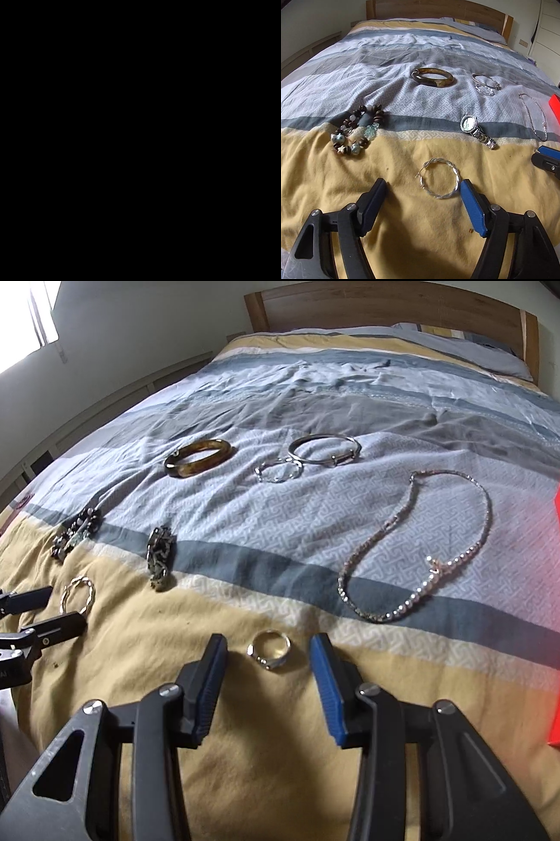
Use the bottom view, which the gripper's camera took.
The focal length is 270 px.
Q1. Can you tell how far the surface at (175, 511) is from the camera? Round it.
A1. roughly 21 cm

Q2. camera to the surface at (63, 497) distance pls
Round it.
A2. roughly 31 cm

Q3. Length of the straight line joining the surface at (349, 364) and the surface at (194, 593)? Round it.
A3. roughly 75 cm

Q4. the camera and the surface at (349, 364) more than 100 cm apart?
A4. no

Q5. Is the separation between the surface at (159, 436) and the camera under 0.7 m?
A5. yes

